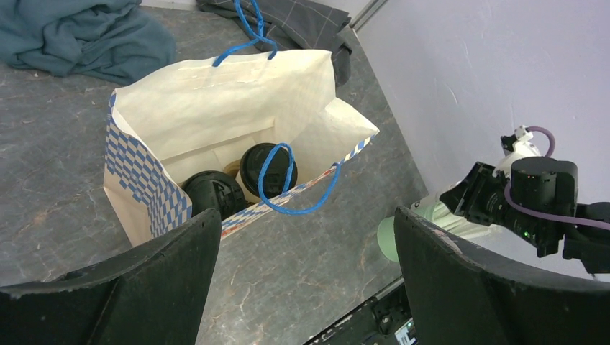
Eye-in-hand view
**Question:** Estimate depth: point x=514, y=285. I need it in cm. Tell me briefly.
**Answer:** 6.1 centimetres or so.

**Question:** please estimate depth for point x=578, y=210
I need it in cm. Tell me briefly.
**Answer:** It's roughly 41.6 centimetres from the lens.

**Question:** Depth reading at point x=290, y=295? I need it in cm. Tell me briefly.
**Answer:** The depth is 56.5 centimetres.

**Question:** how far is it point x=578, y=210 to point x=24, y=141
I need it in cm. Tell me briefly.
**Answer:** 76.6 centimetres or so.

